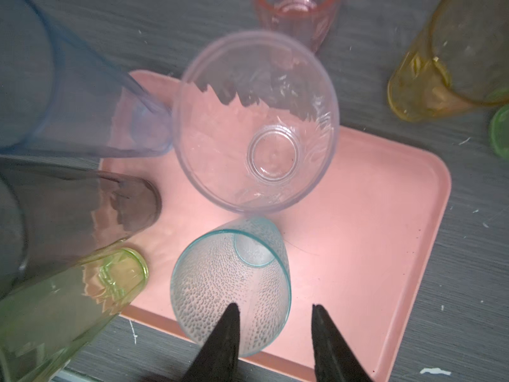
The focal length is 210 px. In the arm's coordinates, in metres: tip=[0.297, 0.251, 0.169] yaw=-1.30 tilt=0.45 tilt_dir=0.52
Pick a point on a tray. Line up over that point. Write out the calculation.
Tray: at (360, 229)
Spot straight below the gripper: (290, 233)
Gap right in the picture ≈ 0.080 m
Gap up in the picture ≈ 0.005 m
Picture right, in the arm's axes = (cos(yaw), sin(yaw)) = (cos(-1.30), sin(-1.30)) = (0.267, -0.964)
Picture up, in the arm's axes = (-sin(yaw), cos(yaw)) = (0.964, 0.267)
Move = gap right × picture right + gap up × picture up = 0.080 × (0.267, -0.964) + 0.005 × (0.964, 0.267) = (0.026, -0.076) m
Target = tip + move = (0.297, 0.251) + (0.026, -0.076) = (0.323, 0.175) m
Distance to move = √(0.026² + (-0.076)²) = 0.080 m
Lined up to begin with (within 0.02 m)? 0.080 ≥ 0.02, so no
